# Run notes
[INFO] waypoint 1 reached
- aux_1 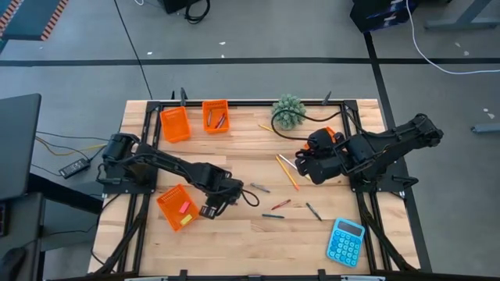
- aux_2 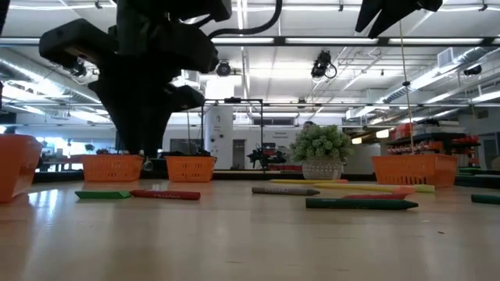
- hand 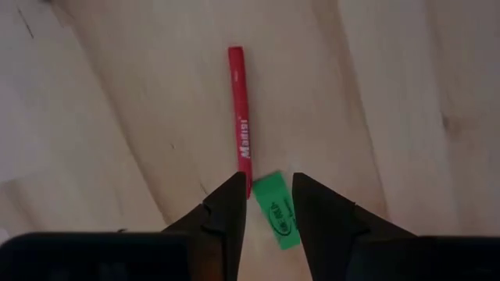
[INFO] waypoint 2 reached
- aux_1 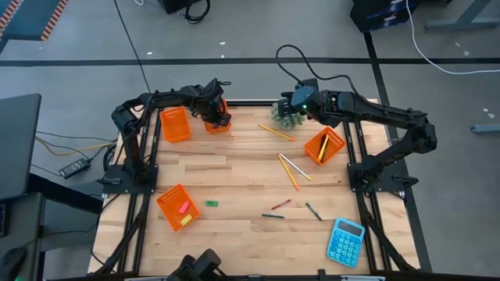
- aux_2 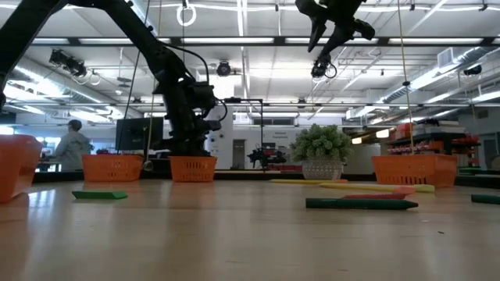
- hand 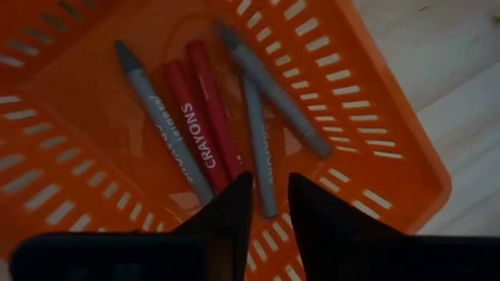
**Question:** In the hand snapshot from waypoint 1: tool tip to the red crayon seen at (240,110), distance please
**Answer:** It's 5.4 cm.

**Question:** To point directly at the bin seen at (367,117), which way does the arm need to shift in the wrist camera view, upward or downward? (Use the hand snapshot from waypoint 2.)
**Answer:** Head up to aim at the bin seen at (367,117).

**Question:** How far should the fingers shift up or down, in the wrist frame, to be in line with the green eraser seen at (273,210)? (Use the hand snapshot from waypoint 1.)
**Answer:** Estimate: 4.1 cm down.

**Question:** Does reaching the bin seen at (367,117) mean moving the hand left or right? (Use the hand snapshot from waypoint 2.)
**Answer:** My answer: right.

